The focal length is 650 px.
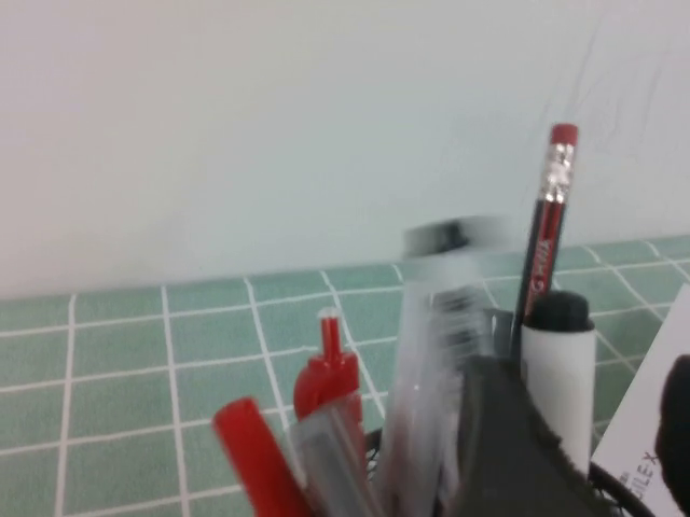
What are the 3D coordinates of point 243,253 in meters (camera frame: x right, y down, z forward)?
(-0.059, -0.008, 0.403)

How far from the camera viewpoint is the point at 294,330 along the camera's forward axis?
365 millimetres

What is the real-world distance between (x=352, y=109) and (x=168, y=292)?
151 millimetres

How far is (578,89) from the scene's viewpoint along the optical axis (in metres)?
0.394

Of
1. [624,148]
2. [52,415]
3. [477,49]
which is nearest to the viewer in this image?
[52,415]

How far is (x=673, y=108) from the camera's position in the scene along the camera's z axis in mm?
421

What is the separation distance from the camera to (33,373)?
324mm

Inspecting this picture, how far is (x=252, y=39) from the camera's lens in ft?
1.074

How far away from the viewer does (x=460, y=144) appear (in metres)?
0.396

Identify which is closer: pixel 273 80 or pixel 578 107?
pixel 273 80

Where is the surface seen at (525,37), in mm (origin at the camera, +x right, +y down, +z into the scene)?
(104, -127, 365)

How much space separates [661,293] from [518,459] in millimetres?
398

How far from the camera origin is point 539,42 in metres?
0.369

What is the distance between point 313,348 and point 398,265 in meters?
0.106

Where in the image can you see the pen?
[437, 312]

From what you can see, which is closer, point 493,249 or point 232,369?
point 232,369

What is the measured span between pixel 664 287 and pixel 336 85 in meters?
0.252

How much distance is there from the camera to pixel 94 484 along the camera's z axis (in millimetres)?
272
